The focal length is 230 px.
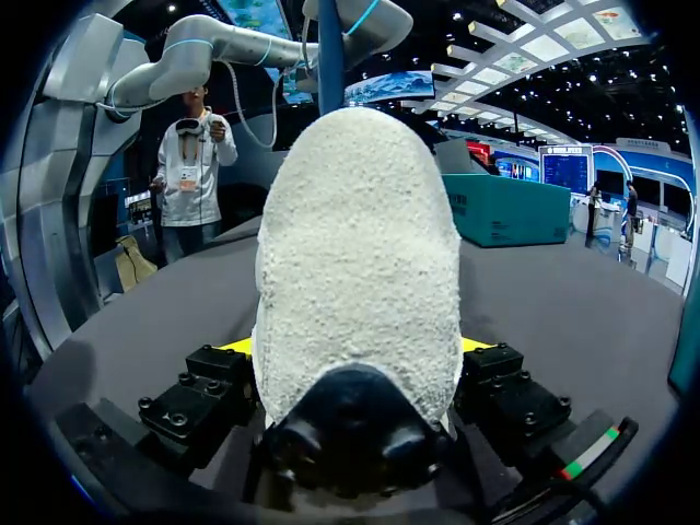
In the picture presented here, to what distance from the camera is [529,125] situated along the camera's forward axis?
527.7cm

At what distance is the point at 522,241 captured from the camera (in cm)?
39.8

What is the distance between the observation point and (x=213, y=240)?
526mm

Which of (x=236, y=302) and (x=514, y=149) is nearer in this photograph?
(x=236, y=302)

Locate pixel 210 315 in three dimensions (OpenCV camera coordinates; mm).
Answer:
(-148, 65, 198)

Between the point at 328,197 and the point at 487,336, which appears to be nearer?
the point at 328,197

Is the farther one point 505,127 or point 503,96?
point 505,127

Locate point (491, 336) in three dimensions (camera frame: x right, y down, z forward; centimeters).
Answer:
(11.4, 7.0, 16.0)

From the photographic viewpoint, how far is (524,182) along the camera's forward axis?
35.7cm

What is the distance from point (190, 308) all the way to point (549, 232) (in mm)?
673

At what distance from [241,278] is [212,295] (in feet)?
0.19

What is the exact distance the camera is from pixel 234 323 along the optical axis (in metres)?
0.19

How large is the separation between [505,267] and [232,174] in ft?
9.24

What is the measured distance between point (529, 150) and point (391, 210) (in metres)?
8.65

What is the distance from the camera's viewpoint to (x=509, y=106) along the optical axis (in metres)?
5.03

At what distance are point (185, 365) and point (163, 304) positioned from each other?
0.444ft

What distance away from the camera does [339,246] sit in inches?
2.36

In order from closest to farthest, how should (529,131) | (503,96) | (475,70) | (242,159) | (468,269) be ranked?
(468,269) → (242,159) → (475,70) → (503,96) → (529,131)

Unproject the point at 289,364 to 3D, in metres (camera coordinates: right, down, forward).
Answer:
(-0.018, 0.030, 0.055)

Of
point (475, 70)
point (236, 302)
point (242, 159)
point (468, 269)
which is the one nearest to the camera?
point (236, 302)

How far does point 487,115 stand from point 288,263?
8.01 meters

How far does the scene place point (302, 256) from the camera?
0.201 feet

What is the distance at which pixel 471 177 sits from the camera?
413 mm
